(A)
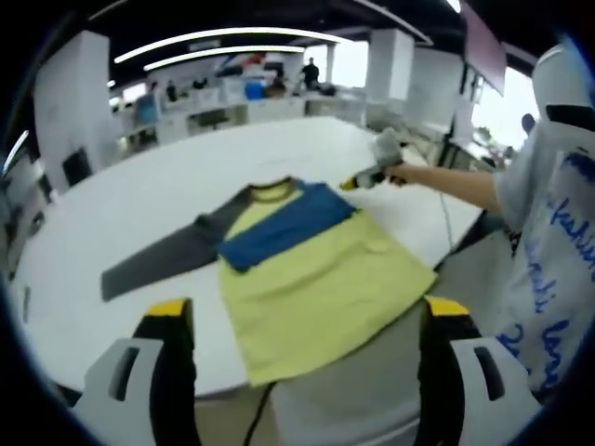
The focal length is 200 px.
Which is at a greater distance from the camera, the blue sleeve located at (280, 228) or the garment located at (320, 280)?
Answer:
The blue sleeve.
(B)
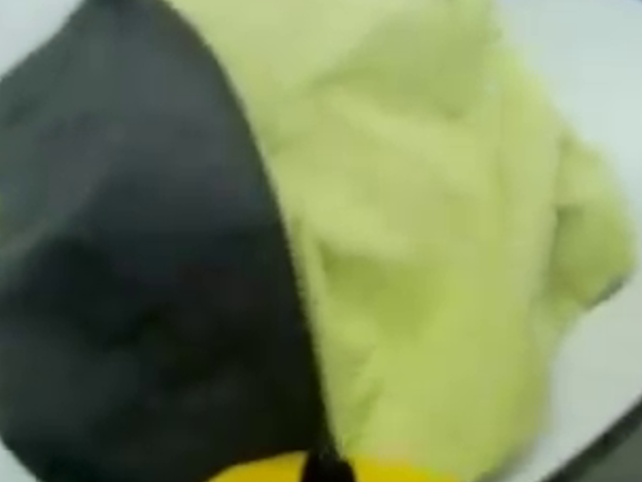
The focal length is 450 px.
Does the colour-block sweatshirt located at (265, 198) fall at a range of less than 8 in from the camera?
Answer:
Yes.
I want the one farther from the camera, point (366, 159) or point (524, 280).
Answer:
Point (366, 159).
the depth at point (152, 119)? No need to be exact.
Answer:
Roughly 5 in.
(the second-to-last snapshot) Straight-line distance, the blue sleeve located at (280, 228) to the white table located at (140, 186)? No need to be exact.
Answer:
Roughly 23 in.
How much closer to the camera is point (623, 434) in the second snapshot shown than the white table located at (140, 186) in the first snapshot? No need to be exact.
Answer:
17 in.
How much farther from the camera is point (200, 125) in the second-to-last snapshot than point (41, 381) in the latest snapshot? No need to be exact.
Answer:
103 in.
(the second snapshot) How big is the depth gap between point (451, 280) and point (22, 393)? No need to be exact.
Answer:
Roughly 2 in.
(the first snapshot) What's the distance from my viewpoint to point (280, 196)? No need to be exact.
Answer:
Roughly 20 in.
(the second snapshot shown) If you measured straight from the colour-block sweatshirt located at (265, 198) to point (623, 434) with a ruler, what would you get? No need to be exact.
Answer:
Roughly 6 in.
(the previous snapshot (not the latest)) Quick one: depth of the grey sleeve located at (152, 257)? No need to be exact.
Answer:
Roughly 13 in.
